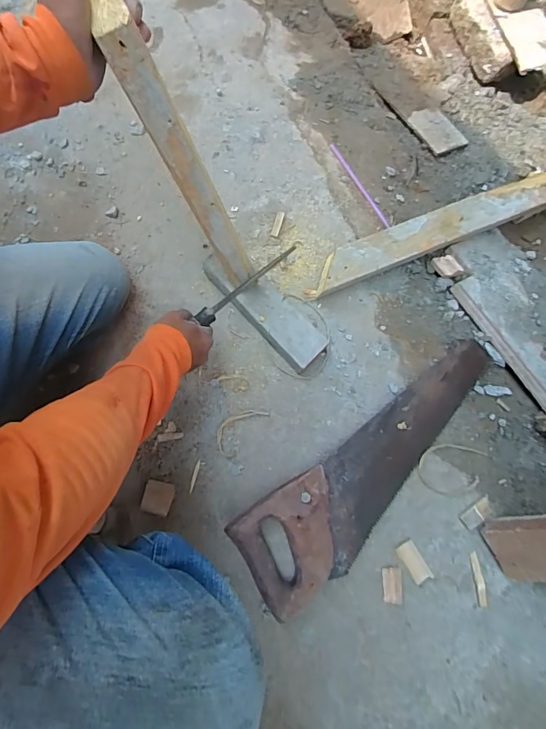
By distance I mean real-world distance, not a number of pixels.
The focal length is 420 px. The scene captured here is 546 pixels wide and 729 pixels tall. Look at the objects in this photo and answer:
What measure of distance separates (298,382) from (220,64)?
71.2 cm

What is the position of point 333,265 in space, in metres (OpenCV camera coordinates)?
(0.090, -0.158, 0.642)

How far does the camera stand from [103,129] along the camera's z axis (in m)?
0.746

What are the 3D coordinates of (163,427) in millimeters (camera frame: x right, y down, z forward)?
(-163, 86, 608)

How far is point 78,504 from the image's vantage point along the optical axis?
30.2cm

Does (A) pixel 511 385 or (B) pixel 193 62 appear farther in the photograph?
(B) pixel 193 62

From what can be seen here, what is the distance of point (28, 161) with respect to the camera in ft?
2.324

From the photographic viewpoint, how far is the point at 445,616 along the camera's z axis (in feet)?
1.947

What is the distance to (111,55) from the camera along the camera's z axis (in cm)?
31.5

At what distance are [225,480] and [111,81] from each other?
0.810 m

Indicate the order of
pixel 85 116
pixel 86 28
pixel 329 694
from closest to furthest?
pixel 86 28, pixel 329 694, pixel 85 116

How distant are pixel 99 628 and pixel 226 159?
72.5 centimetres

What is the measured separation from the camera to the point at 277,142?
76.4cm

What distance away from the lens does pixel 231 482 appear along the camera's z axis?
595mm

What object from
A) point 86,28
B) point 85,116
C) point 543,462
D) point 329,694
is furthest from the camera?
point 85,116

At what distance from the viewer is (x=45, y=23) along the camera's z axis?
28.2cm

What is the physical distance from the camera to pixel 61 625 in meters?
0.273

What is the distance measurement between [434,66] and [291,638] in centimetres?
116.0

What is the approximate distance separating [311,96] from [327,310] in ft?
1.614

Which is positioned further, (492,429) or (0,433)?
(492,429)

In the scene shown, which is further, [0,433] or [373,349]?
[373,349]

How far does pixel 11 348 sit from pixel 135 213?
37.8 centimetres

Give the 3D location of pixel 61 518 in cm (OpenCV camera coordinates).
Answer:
(-14.6, 10.2, 28.6)
